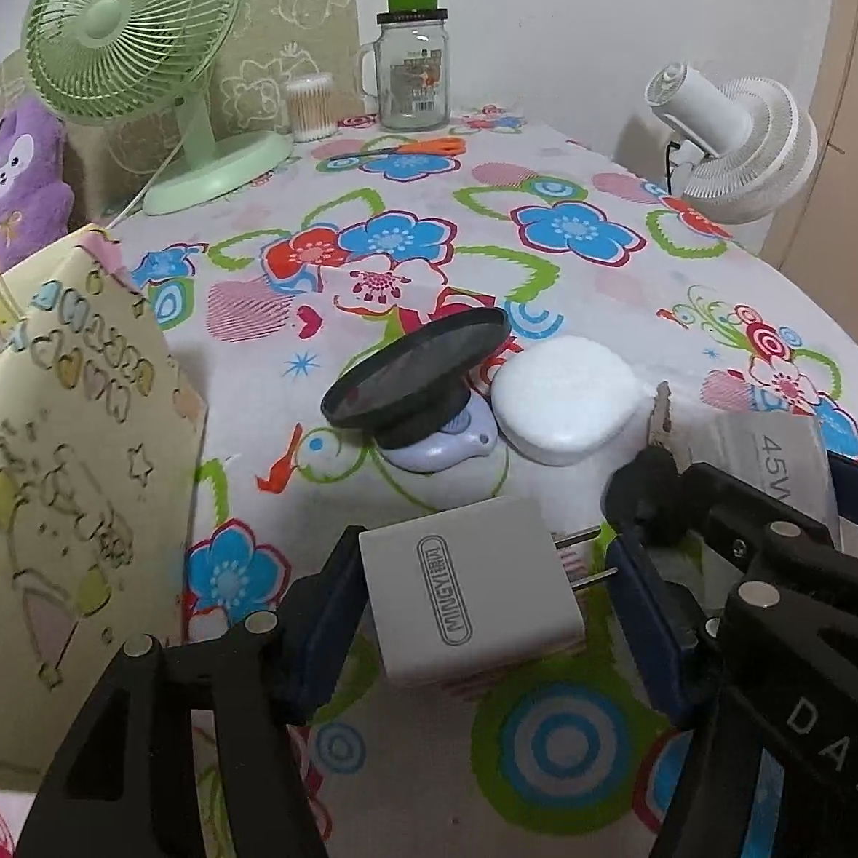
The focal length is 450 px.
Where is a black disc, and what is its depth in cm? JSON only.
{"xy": [414, 366], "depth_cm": 15.1}
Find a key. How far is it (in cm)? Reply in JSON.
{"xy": [658, 421], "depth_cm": 16.6}
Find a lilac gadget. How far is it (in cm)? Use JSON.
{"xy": [443, 439], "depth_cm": 14.9}
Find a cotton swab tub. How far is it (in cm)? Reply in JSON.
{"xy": [311, 108], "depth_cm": 37.3}
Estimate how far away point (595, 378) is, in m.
0.156
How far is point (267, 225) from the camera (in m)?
0.266
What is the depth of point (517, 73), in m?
0.501
